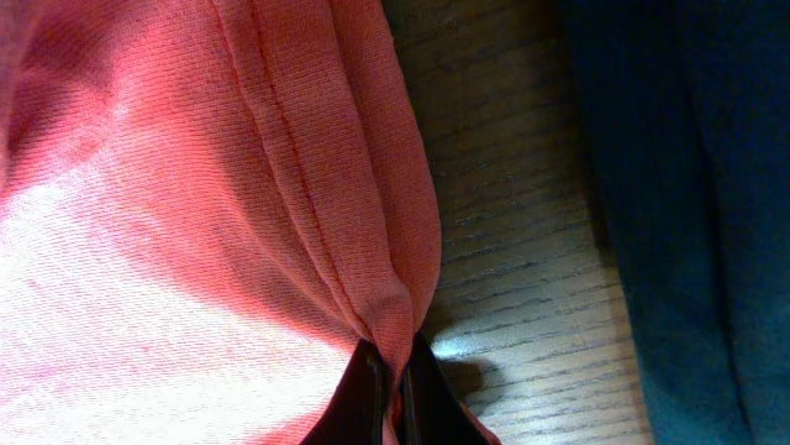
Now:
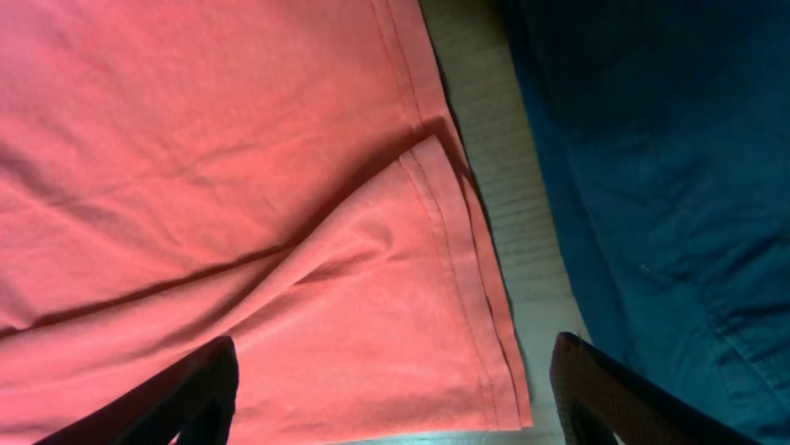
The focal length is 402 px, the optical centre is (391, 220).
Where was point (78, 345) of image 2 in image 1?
out of view
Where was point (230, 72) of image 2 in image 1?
out of view
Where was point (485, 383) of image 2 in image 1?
out of view
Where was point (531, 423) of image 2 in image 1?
out of view
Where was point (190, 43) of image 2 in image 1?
out of view
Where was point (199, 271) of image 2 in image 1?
out of view
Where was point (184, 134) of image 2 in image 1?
out of view
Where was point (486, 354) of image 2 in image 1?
out of view
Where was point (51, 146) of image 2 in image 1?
out of view
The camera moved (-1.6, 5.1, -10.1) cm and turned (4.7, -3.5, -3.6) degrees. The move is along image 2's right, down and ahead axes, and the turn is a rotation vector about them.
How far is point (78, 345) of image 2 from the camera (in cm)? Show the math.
Match in image 1: out of view, so can't triangulate
Estimated depth ≈ 25.2 cm
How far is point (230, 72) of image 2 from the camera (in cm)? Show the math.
Match in image 1: out of view, so can't triangulate
Estimated depth ≈ 18.6 cm
